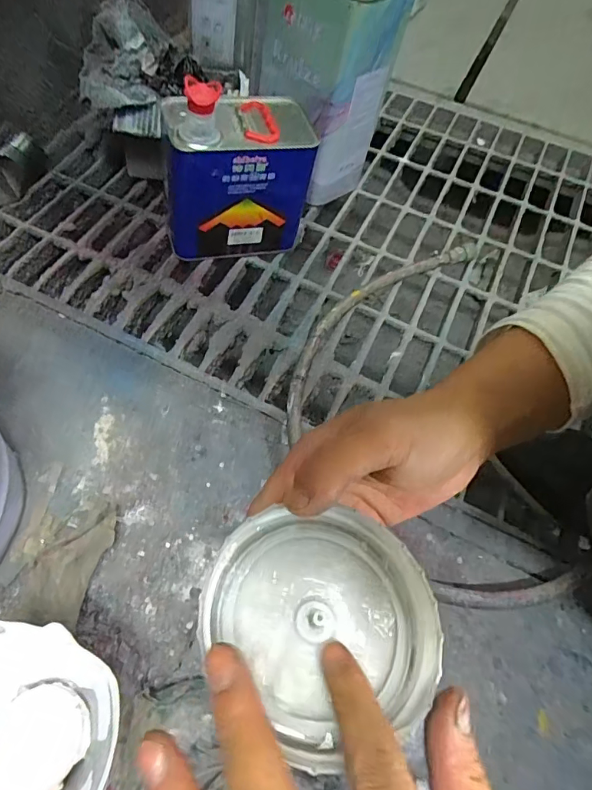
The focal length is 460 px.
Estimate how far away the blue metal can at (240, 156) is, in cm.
59.5
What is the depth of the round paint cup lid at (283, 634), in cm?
20.2
